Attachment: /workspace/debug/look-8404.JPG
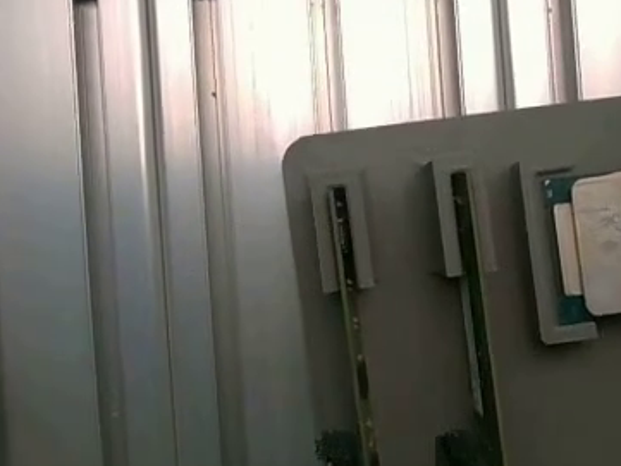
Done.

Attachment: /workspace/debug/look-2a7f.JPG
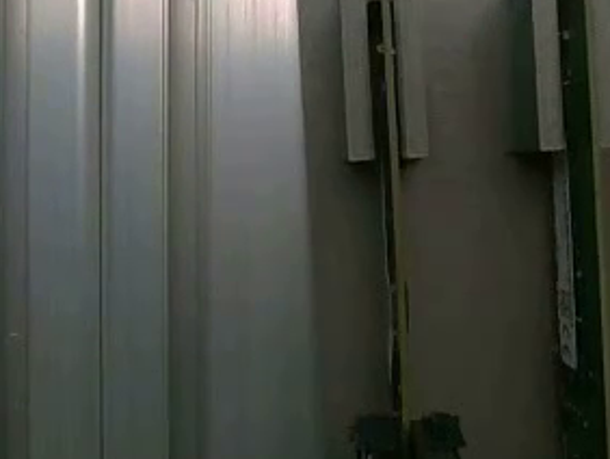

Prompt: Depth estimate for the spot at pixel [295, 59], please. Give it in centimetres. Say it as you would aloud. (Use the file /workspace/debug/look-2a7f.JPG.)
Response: nineteen centimetres

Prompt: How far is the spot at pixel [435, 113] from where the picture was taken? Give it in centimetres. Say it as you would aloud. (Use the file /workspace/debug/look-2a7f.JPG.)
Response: eighteen centimetres

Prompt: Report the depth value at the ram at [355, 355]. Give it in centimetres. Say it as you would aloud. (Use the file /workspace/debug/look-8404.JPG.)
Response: twenty centimetres

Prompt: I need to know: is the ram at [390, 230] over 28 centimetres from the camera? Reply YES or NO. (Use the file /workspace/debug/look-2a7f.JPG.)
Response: NO

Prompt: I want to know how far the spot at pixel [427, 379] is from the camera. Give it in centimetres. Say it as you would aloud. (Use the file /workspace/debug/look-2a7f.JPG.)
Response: eighteen centimetres

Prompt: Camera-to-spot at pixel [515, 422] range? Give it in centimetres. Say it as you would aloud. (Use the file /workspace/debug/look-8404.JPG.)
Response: twenty-two centimetres

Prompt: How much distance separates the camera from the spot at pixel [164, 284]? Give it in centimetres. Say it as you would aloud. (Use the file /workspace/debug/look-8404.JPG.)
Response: twenty-three centimetres

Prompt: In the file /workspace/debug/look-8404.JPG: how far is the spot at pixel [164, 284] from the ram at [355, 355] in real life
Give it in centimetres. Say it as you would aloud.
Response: seven centimetres

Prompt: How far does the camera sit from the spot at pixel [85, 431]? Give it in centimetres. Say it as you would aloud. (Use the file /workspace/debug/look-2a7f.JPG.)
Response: twenty centimetres

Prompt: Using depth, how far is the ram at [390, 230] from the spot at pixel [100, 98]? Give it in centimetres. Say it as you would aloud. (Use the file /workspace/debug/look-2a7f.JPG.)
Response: seven centimetres

